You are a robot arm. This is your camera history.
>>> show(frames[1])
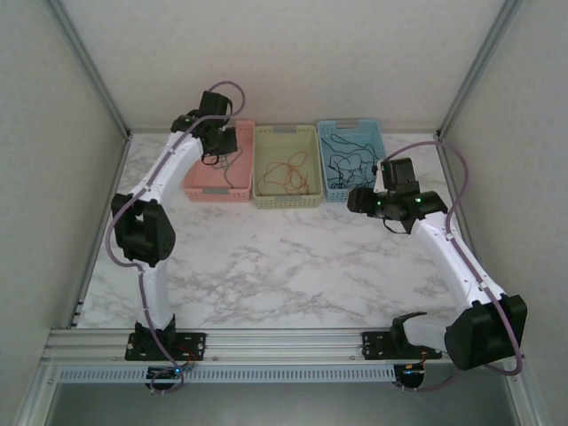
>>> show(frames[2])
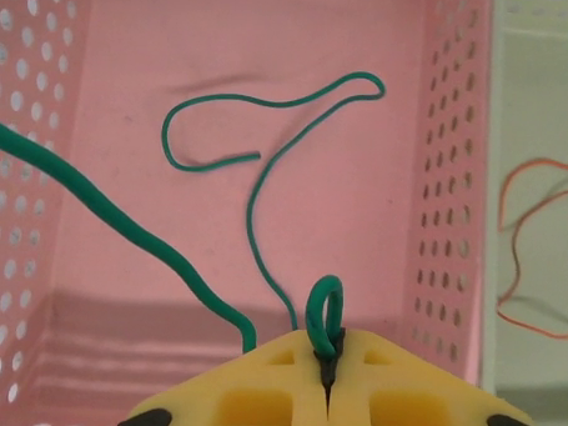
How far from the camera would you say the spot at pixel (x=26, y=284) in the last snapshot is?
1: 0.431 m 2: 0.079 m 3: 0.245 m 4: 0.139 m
3: 0.245 m
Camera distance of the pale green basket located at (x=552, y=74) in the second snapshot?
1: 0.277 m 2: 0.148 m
1: 0.277 m
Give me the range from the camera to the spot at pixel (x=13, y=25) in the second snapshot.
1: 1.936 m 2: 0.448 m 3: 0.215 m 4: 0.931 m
3: 0.215 m
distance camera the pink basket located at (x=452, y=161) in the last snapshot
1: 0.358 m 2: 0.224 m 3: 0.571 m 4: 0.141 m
2: 0.224 m
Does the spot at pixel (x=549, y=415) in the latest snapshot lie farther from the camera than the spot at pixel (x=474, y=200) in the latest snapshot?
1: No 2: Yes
2: Yes
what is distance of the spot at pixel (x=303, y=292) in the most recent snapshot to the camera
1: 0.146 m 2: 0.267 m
2: 0.267 m
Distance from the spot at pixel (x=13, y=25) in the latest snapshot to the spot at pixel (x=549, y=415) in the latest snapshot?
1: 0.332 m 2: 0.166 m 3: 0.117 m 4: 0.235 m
1: 0.332 m
